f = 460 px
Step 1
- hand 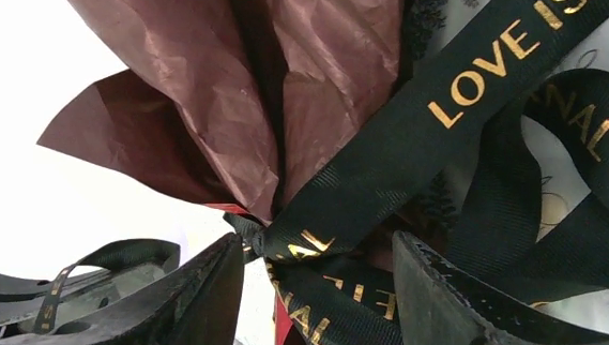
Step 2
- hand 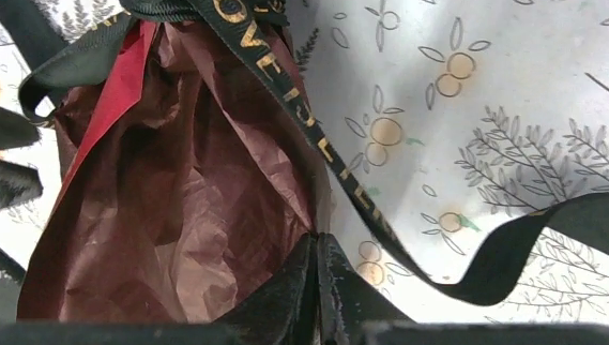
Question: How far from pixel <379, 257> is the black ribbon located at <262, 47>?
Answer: They're about 4.3 inches apart.

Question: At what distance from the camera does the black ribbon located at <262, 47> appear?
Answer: Looks like 4.7 inches.

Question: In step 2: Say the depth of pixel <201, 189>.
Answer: I'd estimate 6.0 inches.

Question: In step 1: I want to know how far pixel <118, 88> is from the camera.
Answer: It's about 7.2 inches away.

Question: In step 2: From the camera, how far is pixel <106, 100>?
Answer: Roughly 5.9 inches.

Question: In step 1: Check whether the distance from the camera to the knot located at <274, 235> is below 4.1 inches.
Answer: no

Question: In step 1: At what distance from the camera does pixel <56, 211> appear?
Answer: 24.6 inches, roughly.

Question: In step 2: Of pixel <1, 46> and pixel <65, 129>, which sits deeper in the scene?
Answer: Pixel <1, 46> sits farther back.

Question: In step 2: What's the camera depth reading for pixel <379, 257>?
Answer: It's roughly 7.6 inches from the lens.

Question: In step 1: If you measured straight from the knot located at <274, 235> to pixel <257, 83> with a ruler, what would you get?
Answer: Just about 2.1 inches.

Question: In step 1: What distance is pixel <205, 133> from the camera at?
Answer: The depth is 6.0 inches.

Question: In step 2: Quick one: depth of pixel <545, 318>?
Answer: It's 6.6 inches away.

